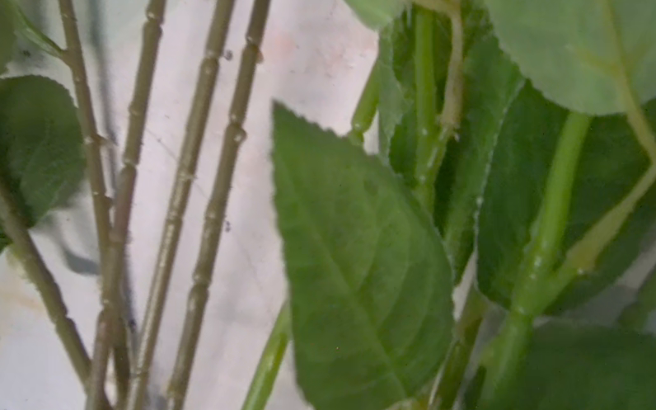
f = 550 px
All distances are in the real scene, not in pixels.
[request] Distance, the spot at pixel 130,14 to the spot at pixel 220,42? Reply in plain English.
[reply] Best guess: 0.044m.
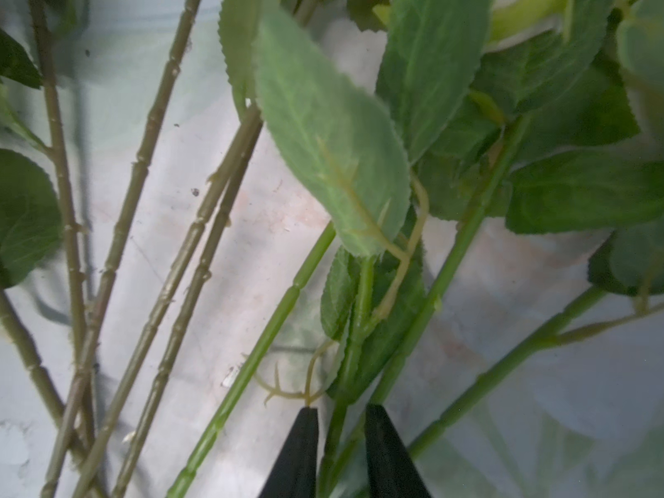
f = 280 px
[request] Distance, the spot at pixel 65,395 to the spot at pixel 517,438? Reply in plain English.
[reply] Best guess: 0.178m.
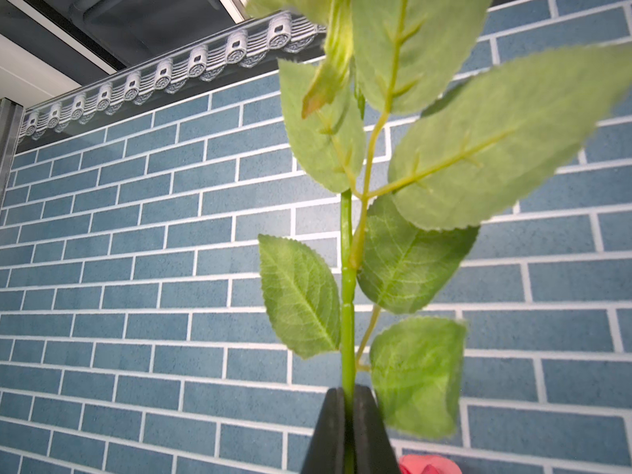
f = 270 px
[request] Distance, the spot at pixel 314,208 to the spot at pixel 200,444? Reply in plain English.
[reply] Best guess: 0.309m.
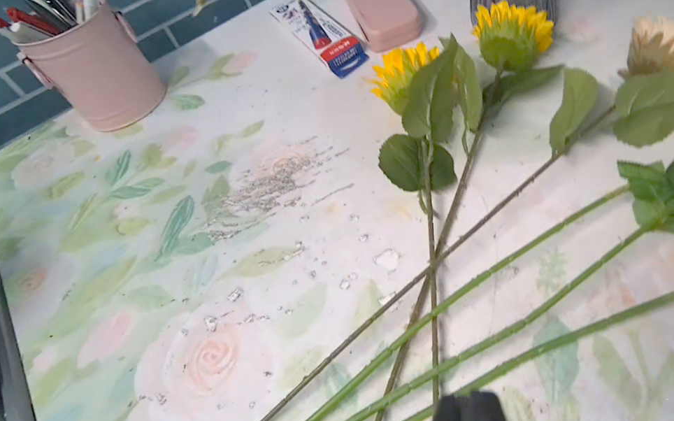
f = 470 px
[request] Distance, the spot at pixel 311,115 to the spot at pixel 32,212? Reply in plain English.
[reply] Best guess: 0.292m.
